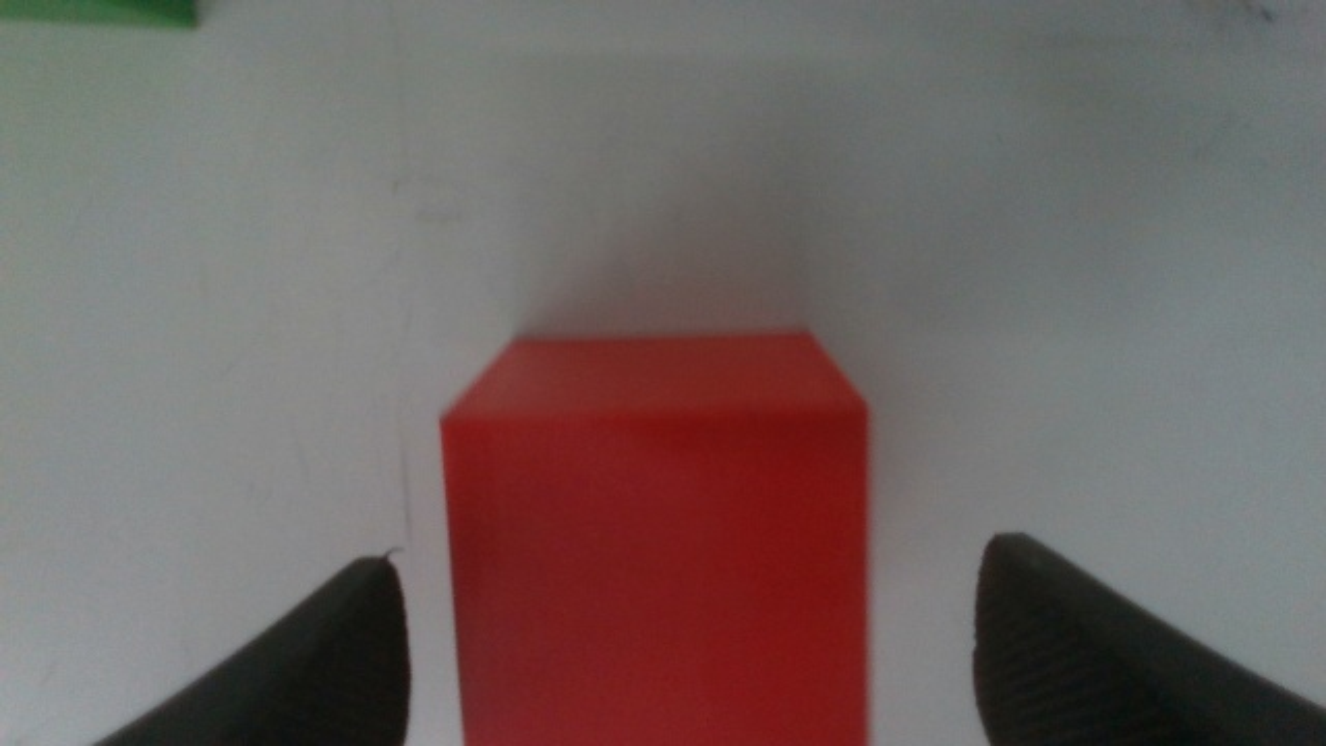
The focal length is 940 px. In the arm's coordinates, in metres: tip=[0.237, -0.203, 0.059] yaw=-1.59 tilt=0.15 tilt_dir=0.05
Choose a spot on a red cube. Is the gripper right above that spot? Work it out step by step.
Red cube: pixel (653, 541)
Where the gripper would land: (702, 603)
Error right in the picture ≈ -0.006 m
Error up in the picture ≈ 0.009 m
Picture right, in the arm's axes = (cos(yaw), sin(yaw)) = (cos(-1.59), sin(-1.59)) = (-0.019, -1.000)
Picture up, in the arm's axes = (-sin(yaw), cos(yaw)) = (1.000, -0.019)
Move = error right × picture right + error up × picture up = -0.006 × (-0.019, -1.000) + 0.009 × (1.000, -0.019) = (0.009, 0.006) m
Target = tip + move = (0.237, -0.203) + (0.009, 0.006) = (0.246, -0.197) m
Distance to move = √(0.009² + 0.006²) = 0.011 m
Lined up (within 0.02 m)? 0.011 < 0.02, so yes
